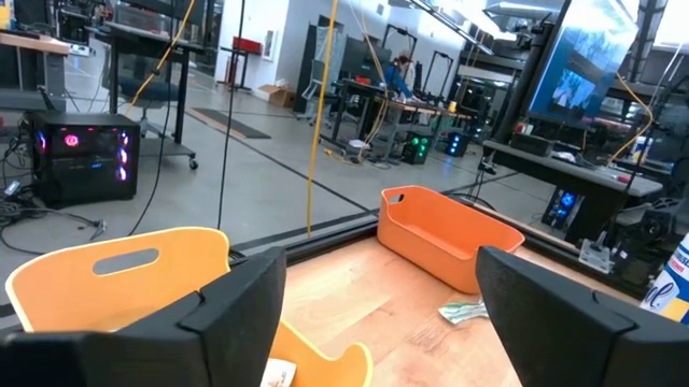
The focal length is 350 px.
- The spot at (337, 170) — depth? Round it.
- Approximately 353 cm.
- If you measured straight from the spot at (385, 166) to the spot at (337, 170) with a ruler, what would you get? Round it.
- Approximately 79 cm.
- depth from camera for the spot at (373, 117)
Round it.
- Approximately 409 cm.
